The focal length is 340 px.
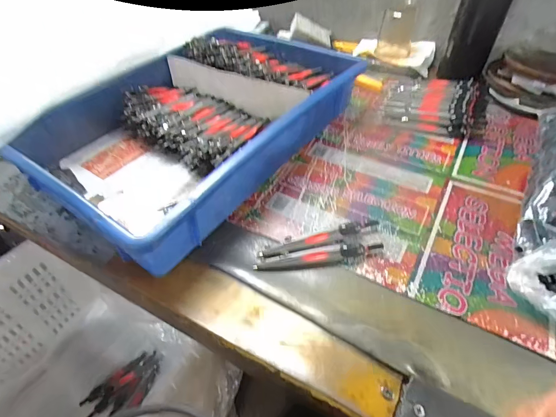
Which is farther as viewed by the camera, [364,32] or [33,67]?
[33,67]

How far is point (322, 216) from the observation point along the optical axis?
39.2 centimetres

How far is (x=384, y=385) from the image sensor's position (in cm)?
27.2

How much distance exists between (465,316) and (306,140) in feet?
0.916

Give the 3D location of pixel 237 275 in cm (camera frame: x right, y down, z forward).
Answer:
(-4.1, 6.6, 33.3)

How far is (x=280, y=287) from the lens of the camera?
0.326 metres

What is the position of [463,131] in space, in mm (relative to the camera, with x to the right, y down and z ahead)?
(248, -104, 495)

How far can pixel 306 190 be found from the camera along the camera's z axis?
0.420 meters

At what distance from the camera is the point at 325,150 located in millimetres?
475

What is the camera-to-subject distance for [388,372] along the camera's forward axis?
0.278 m

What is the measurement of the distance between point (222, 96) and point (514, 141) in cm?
40.5

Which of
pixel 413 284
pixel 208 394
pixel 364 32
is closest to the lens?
pixel 413 284

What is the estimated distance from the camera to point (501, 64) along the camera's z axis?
0.563m

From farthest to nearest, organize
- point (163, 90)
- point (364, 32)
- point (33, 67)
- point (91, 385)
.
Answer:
point (33, 67) > point (364, 32) > point (91, 385) > point (163, 90)

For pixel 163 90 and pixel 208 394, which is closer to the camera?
pixel 208 394

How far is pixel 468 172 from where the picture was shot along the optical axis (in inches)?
17.73

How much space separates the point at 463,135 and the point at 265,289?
1.177 ft

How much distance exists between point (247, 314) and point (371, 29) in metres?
0.599

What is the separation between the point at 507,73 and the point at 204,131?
18.46 inches

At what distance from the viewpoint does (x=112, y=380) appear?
0.582m

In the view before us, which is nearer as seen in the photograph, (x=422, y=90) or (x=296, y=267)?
(x=296, y=267)

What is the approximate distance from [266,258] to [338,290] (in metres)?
0.075

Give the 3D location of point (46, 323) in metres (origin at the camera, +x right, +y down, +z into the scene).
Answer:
(-0.417, 0.208, 0.576)
